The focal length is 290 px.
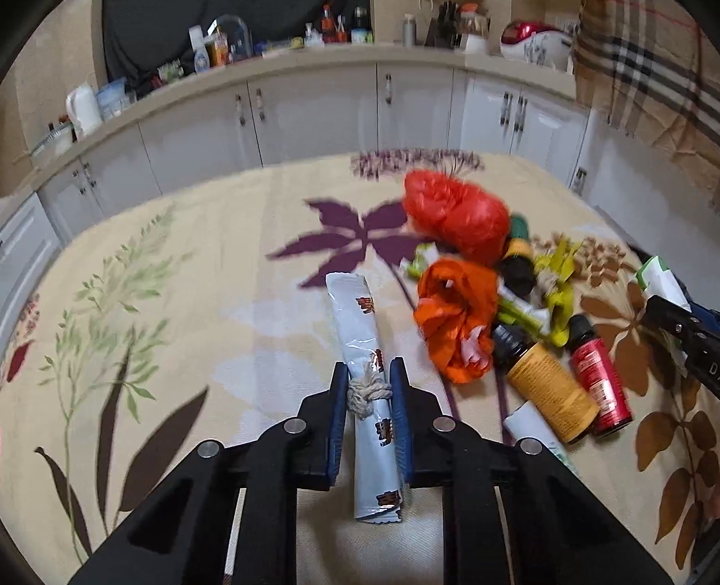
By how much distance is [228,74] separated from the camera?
0.661 meters

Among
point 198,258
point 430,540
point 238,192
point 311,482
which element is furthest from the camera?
point 238,192

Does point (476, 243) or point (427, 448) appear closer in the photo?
point (427, 448)

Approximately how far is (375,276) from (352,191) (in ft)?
0.397

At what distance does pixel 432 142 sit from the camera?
103.3cm

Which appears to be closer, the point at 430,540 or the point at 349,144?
the point at 430,540

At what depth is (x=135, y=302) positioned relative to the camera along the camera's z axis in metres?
0.182

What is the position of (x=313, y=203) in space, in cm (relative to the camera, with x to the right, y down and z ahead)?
(-4.4, -8.4, 25.6)

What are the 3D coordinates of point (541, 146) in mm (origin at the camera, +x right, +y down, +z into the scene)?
(513, -423, 618)

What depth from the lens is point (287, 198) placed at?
267 mm

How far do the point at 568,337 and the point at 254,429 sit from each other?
17.7 cm

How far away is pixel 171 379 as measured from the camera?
137 mm

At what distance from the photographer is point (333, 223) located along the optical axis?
0.756 ft

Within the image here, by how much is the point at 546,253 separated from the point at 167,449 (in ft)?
0.955

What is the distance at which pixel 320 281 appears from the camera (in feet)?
0.608

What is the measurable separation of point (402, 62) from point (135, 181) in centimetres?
110.6

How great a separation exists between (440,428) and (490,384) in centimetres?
7.4

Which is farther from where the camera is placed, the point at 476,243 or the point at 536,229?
the point at 536,229

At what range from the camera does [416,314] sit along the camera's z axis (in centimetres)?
13.6

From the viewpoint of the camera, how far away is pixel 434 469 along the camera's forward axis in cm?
6.1

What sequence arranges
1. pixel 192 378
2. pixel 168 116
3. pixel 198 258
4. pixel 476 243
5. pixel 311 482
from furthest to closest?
pixel 168 116, pixel 198 258, pixel 476 243, pixel 192 378, pixel 311 482

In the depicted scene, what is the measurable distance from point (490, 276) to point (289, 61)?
972mm

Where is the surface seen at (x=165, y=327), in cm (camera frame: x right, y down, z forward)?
(-13.5, 2.3, 16.3)
